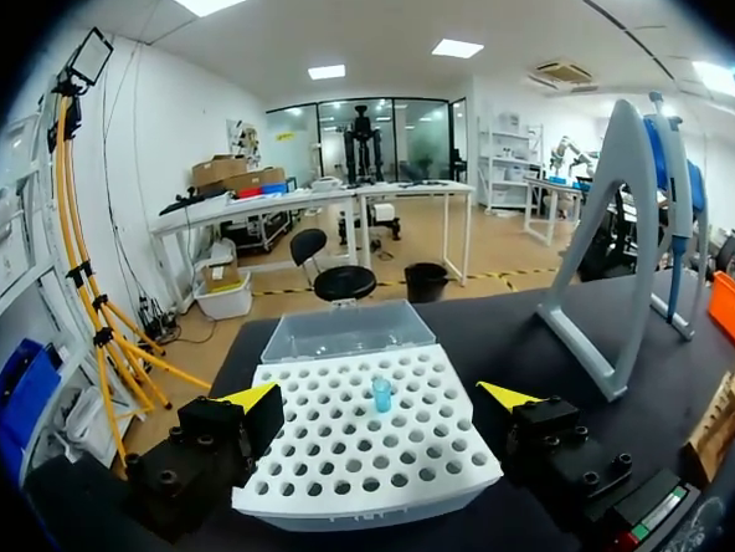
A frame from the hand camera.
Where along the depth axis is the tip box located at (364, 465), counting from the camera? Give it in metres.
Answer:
0.099 metres.
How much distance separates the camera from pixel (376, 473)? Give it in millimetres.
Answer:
96 millimetres.
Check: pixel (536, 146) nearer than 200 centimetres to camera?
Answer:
Nope.
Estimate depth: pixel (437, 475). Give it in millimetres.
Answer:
92 millimetres.
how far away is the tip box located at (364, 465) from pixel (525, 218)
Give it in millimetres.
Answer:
3754 millimetres.
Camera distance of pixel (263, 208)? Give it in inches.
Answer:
58.7 inches.
